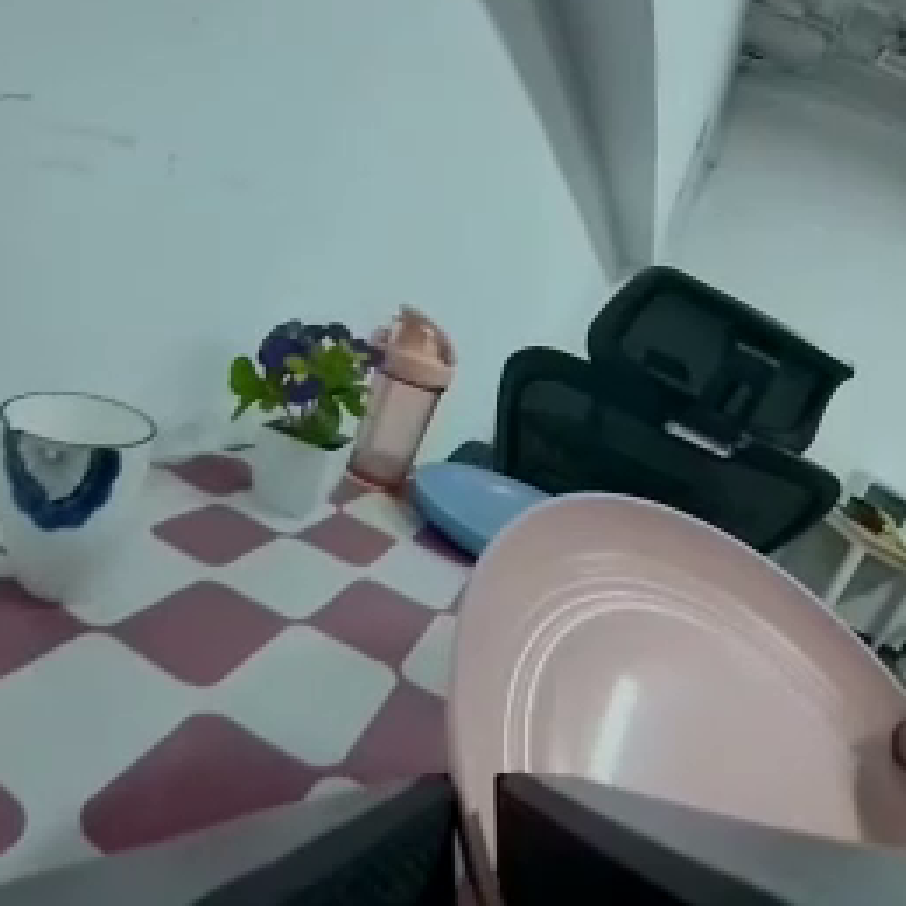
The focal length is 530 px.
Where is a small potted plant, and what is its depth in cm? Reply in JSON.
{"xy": [309, 372], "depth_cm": 38.3}
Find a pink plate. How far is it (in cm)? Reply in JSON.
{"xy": [627, 645], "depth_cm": 17.9}
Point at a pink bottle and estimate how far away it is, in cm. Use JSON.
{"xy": [411, 383], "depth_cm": 54.0}
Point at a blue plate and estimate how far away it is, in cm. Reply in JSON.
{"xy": [470, 501], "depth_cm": 62.5}
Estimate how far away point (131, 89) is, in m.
0.25
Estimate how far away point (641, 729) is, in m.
0.17
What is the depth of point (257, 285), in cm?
44.7
